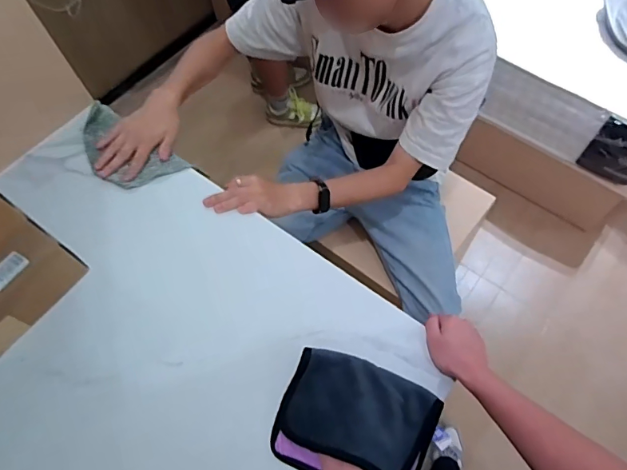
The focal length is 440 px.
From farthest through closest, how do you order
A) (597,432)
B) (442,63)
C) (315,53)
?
(597,432) > (315,53) > (442,63)

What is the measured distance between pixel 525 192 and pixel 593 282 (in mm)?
398

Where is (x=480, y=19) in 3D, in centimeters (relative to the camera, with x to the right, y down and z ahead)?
(26.3, -33.6, 70.0)

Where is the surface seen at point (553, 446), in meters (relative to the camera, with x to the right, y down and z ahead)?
(0.245, 0.216, 0.422)

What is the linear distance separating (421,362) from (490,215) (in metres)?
1.214

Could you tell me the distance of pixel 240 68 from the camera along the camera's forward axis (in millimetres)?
1897

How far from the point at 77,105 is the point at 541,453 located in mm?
880

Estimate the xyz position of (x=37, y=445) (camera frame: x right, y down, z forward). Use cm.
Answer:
(-36.5, 28.2, 60.8)

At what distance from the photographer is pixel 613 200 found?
1.410 m

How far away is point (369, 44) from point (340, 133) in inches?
10.88

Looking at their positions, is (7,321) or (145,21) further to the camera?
(145,21)

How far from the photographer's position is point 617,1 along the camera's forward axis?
51.44 inches

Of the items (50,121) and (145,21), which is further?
(145,21)

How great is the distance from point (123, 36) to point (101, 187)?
54.70 inches

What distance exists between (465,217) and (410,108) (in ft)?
1.436

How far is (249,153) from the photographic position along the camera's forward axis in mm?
1852

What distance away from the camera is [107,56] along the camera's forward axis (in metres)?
1.878

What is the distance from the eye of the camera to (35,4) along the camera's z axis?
155.6cm

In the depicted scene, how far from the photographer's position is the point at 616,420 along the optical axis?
1.309m

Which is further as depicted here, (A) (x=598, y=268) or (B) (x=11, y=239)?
(A) (x=598, y=268)

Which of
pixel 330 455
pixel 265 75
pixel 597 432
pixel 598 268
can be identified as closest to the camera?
pixel 330 455

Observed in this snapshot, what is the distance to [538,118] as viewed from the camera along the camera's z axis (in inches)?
54.92

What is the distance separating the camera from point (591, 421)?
4.389 feet
